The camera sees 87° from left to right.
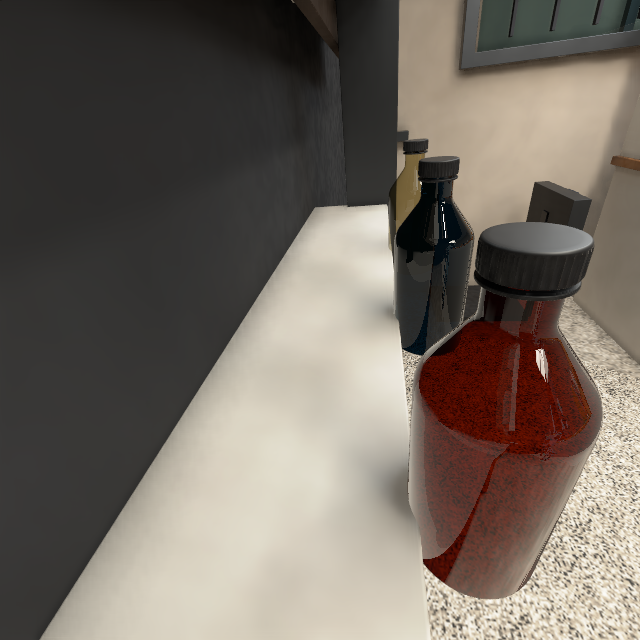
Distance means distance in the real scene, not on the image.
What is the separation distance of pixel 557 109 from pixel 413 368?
5.201 feet

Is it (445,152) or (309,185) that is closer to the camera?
(309,185)

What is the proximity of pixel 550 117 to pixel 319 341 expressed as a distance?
224.9 centimetres

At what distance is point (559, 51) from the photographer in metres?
1.63

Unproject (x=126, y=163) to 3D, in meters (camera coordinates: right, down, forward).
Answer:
(-0.118, -0.095, 0.205)

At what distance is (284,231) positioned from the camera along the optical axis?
0.55m

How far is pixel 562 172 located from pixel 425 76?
0.96 metres

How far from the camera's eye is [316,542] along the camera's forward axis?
17.2 centimetres

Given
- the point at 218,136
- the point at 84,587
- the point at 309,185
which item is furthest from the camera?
the point at 309,185

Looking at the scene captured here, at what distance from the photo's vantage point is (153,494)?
0.20m

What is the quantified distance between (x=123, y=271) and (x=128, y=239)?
0.068 ft

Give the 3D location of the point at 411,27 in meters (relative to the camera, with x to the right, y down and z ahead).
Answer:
(0.465, -1.487, 1.714)

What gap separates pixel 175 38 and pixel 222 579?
0.36m

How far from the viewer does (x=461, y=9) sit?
1653 mm

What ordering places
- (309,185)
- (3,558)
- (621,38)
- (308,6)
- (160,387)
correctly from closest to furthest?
(3,558)
(160,387)
(308,6)
(309,185)
(621,38)

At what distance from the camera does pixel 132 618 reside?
152 millimetres

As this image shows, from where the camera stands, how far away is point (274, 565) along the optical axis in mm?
165

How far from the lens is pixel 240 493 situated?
0.652ft

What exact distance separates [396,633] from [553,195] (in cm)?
198.2

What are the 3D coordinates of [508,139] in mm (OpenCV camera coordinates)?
(1064, -1019, 1904)

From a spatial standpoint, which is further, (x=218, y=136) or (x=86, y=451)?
(x=218, y=136)

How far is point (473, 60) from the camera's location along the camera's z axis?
1.69 metres
